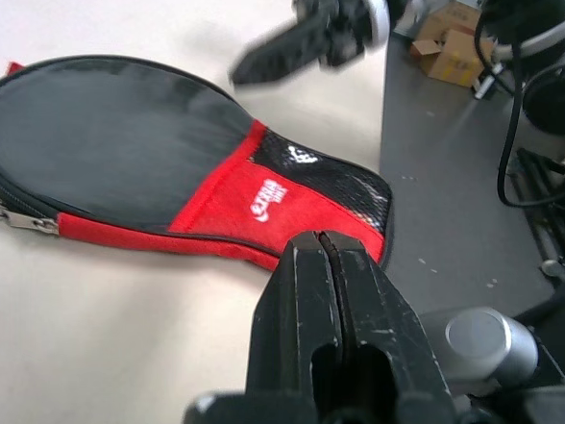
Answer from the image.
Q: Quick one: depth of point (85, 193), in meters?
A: Estimated at 0.209 m.
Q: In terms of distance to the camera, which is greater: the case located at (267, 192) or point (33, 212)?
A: It's the case located at (267, 192).
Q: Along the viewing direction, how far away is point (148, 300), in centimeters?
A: Somewhere near 19.0 cm.
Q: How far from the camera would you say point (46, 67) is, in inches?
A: I'd say 10.4 in.
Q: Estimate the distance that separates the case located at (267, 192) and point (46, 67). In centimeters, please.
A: 18.1 cm
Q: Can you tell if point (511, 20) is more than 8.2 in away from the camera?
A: yes
